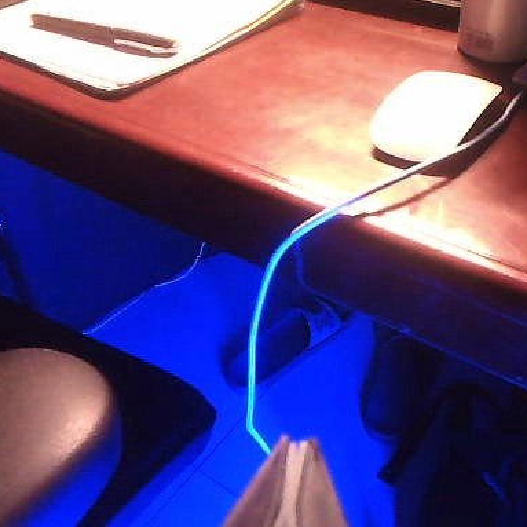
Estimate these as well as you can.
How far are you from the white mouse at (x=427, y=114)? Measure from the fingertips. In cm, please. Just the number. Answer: 30.5
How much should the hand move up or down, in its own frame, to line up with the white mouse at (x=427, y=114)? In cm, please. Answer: down: 6.1
